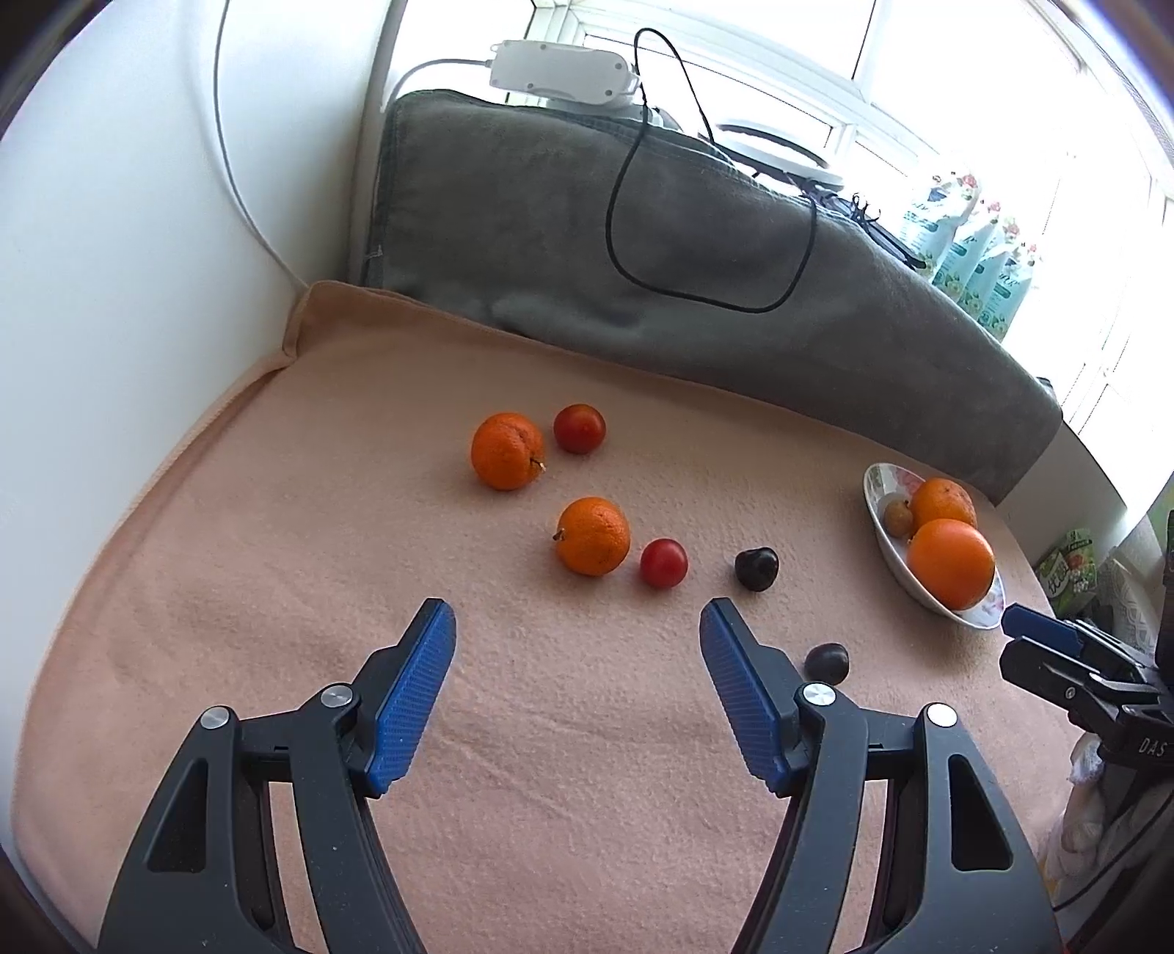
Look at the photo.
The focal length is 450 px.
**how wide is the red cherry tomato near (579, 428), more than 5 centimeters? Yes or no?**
no

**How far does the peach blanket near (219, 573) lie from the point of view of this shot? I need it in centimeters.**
14.9 centimeters

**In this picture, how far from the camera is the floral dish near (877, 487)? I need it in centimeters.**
31.4 centimeters

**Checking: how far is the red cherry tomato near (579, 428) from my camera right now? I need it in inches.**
10.4 inches

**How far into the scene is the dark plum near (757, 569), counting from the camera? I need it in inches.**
8.7 inches

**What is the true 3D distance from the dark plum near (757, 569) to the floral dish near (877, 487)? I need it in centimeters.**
18.3 centimeters

